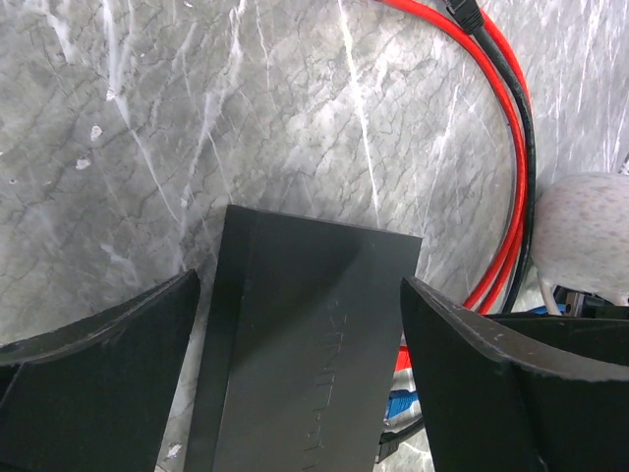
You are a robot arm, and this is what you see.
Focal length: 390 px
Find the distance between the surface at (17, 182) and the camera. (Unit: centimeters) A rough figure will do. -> about 11 cm
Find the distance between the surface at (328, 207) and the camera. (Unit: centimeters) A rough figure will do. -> about 19 cm
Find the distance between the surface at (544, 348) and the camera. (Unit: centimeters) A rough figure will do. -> about 8 cm
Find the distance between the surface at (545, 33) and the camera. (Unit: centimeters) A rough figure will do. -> about 29 cm
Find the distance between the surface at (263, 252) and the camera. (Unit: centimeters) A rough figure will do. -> about 14 cm
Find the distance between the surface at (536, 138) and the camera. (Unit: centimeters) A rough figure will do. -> about 31 cm
